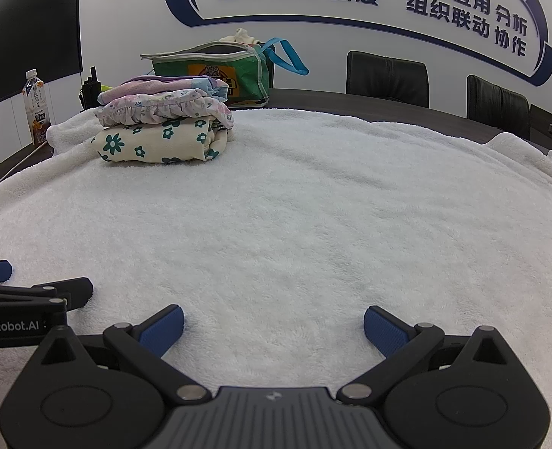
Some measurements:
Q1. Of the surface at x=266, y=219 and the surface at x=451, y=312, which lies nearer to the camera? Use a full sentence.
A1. The surface at x=266, y=219 and the surface at x=451, y=312 differ in depth, and the closer of them is the surface at x=451, y=312.

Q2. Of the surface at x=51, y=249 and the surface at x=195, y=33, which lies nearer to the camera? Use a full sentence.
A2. The surface at x=51, y=249 and the surface at x=195, y=33 differ in depth, and the closer of them is the surface at x=51, y=249.

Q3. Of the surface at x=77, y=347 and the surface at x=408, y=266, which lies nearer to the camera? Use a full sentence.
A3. The surface at x=77, y=347 and the surface at x=408, y=266 differ in depth, and the closer of them is the surface at x=77, y=347.

